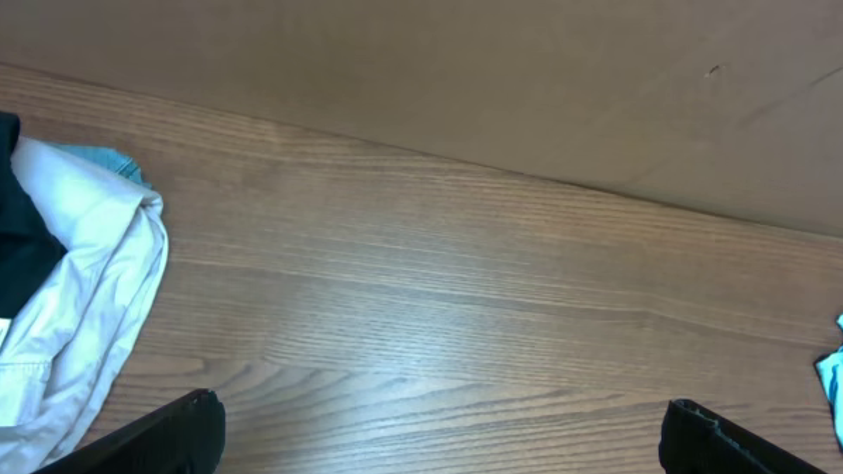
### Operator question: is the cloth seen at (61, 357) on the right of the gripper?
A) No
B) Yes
A)

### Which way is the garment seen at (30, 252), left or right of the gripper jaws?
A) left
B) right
A)

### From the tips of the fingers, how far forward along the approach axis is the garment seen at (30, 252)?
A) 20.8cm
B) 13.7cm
A)

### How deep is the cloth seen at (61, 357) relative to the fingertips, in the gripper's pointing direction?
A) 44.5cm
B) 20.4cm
B)

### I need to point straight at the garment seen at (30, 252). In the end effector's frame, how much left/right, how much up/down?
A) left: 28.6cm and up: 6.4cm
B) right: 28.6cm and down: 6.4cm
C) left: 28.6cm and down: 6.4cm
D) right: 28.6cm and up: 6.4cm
C)

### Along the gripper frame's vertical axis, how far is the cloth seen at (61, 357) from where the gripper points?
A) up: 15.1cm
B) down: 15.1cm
B)

